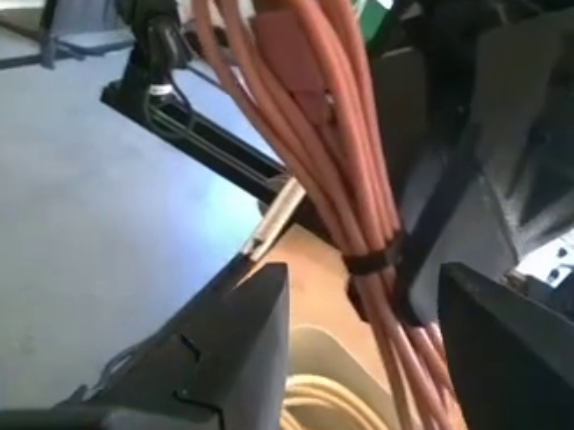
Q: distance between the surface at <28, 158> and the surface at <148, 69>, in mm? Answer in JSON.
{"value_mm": 1361}
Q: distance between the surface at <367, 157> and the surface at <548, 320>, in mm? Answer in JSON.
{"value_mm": 52}
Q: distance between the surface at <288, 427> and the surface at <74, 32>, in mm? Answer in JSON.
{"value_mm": 2726}
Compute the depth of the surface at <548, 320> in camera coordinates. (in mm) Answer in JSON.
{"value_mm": 78}
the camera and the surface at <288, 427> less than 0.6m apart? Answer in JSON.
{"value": true}
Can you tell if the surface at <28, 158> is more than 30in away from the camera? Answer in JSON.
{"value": true}
